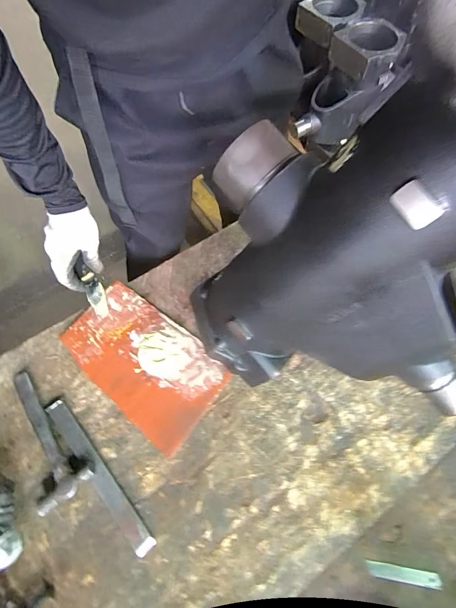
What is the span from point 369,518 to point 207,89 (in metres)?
0.679

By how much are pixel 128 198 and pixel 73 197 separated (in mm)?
100

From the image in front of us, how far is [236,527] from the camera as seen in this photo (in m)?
0.481

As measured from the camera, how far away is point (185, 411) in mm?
547

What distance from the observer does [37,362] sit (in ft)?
1.929

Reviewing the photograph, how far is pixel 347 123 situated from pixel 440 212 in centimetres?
105.4

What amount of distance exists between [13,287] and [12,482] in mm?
928

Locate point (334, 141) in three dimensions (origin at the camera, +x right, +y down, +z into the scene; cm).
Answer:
(39.0, -59.4, 116.2)

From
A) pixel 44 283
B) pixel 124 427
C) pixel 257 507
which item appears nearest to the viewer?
pixel 257 507

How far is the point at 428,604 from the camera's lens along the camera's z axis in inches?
16.96

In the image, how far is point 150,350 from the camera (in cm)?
57.7

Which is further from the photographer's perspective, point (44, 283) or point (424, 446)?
point (44, 283)

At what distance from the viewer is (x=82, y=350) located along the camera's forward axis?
0.587 metres

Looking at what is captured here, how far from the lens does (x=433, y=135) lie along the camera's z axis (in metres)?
0.233

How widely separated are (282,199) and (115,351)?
410 mm

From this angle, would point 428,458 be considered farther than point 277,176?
Yes

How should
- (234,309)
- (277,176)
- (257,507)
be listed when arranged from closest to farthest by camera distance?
(277,176) < (234,309) < (257,507)

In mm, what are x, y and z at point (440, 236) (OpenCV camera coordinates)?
(176, -56, 264)

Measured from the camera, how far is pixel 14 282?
4.068 feet

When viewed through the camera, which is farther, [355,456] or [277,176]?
[355,456]

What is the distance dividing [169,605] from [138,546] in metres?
0.085

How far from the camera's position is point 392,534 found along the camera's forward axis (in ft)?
1.531

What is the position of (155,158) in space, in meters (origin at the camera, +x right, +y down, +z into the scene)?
(-0.120, -0.241, 0.527)
